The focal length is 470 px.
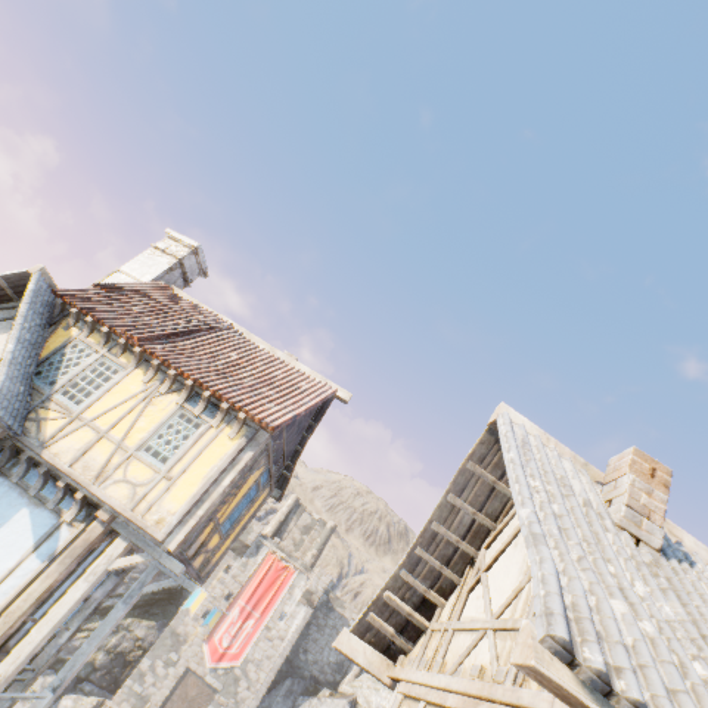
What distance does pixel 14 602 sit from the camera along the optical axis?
384 inches

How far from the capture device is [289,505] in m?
50.0

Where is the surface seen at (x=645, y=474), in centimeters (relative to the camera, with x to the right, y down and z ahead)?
(342, 141, 527)

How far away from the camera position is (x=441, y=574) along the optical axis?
627 centimetres

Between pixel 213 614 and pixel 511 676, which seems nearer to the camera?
pixel 511 676

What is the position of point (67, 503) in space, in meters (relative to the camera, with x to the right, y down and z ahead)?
(-5.95, 3.13, 10.78)

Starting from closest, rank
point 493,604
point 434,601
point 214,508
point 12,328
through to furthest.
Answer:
point 493,604 < point 434,601 < point 214,508 < point 12,328

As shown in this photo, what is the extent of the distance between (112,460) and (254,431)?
2.92 meters

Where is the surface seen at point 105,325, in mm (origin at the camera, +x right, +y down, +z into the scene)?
(-5967, -723, 12168)

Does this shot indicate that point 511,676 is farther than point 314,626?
No

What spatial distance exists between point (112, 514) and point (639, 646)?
10062mm

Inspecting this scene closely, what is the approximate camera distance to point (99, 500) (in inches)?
409

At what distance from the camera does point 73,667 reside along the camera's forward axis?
11.3m

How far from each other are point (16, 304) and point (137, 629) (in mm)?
36111

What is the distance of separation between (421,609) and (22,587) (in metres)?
7.96

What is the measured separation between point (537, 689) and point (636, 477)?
2.68 m

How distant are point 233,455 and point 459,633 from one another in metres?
6.86

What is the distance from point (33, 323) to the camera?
1174cm

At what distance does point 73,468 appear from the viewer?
34.8 feet

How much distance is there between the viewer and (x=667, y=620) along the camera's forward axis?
3.65 m

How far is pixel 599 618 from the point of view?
117 inches

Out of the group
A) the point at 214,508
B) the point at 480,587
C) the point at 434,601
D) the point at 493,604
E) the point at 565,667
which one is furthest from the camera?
the point at 214,508

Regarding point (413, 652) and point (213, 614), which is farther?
point (213, 614)
